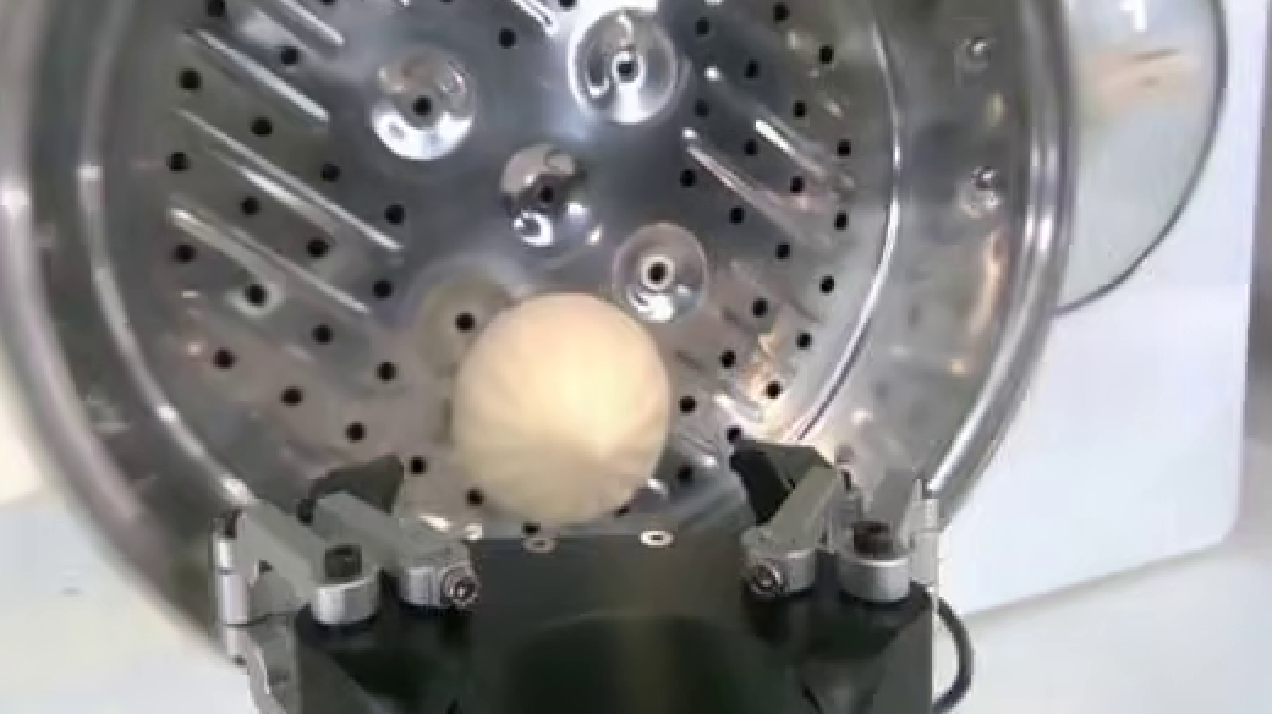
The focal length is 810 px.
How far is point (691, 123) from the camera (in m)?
0.29
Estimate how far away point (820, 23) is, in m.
0.29
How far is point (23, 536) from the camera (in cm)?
39.6
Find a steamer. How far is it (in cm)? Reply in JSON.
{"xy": [837, 111], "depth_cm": 30.0}
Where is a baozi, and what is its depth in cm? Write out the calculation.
Pixel: (561, 407)
Edges: (451, 410), (671, 410)
Apparent size = 671 − 451 = 220 px
True size ≈ 7.0 cm
Depth = focal length × true size ÷ apparent size = 810 × 7.0 ÷ 220 = 25.8 cm
